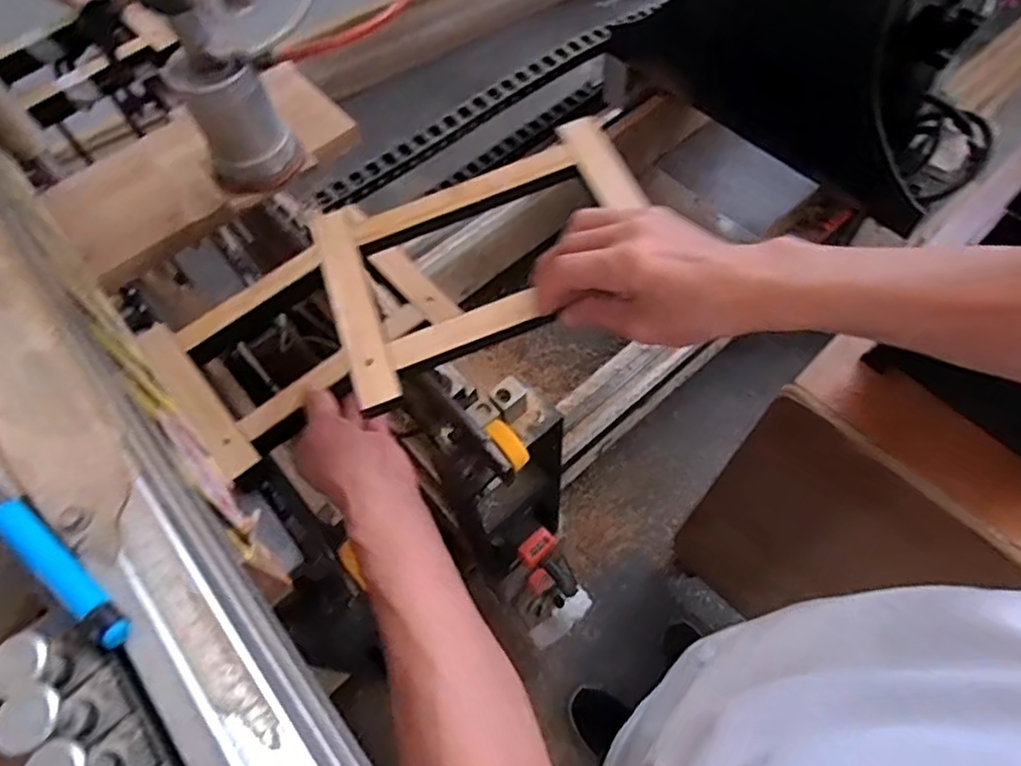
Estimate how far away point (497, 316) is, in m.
0.434
